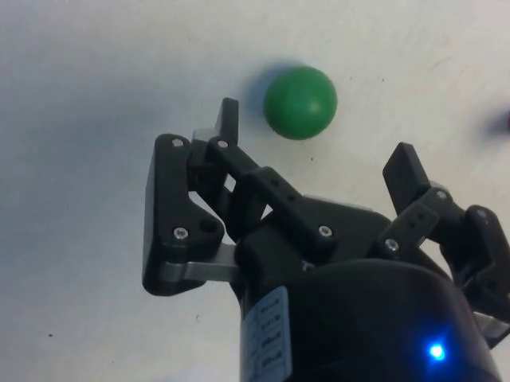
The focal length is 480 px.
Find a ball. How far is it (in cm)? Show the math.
Pixel: (300, 99)
Edges: (274, 129), (327, 77)
Size in the image = √((327 − 274)² + (129 − 77)²) = 74 px
Actual size ≈ 4.3 cm
Distance from the camera = focal length × actual size ÷ size in the image = 480 × 4.3 ÷ 74 = 27.9 cm
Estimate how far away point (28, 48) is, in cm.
28.2
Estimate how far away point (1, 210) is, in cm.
35.1
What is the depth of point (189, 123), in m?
0.322
